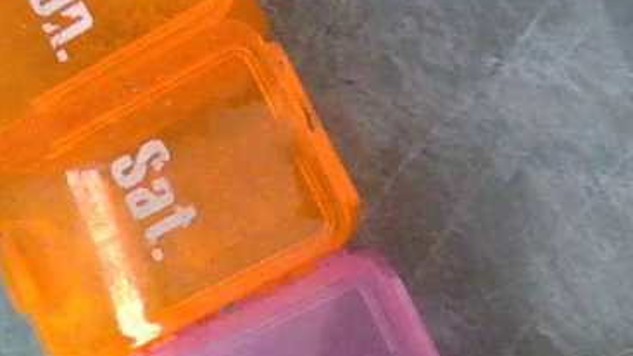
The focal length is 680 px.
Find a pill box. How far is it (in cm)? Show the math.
Position in the image: (175, 184)
Edge pixels: (1, 269), (311, 110)
Size in pixels = √((311 − 1)² + (269 − 110)²) = 348 px
Real size ≈ 4.2 cm
Distance from the camera = focal length × real size ÷ size in pixels = 680 × 4.2 ÷ 348 = 8.2 cm
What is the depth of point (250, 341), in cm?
7.7
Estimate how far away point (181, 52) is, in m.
0.079
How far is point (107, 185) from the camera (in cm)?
7.8
